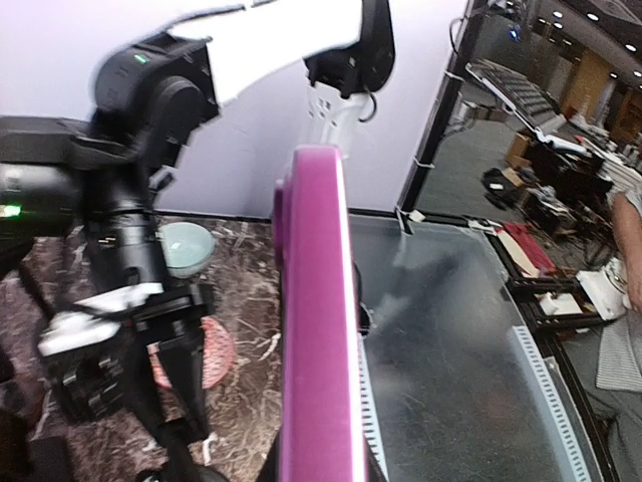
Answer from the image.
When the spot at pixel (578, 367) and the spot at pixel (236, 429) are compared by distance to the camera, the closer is the spot at pixel (236, 429).
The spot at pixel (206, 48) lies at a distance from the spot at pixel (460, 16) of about 22.2 inches.
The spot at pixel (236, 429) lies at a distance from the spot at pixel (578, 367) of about 26.4 inches.
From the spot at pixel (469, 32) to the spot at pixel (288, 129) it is 15.8 inches.
